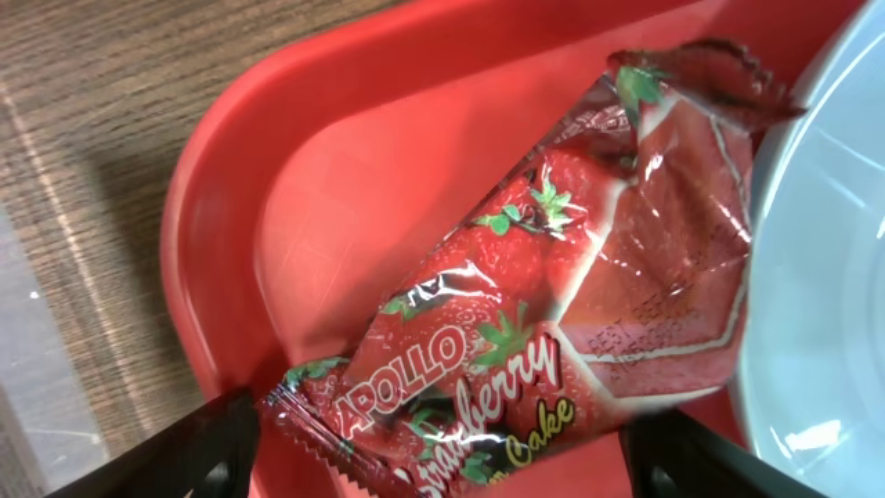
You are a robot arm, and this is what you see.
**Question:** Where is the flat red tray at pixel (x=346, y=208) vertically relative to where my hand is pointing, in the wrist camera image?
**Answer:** 0.033 meters up

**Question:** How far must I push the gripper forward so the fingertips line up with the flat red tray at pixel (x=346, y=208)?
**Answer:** 0.033 meters

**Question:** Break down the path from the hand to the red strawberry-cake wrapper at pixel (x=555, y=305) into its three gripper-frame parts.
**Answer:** 0.020 meters to the right, 0.030 meters up and 0.005 meters back

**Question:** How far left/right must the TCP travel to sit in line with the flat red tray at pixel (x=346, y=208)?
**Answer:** 0.023 meters to the left

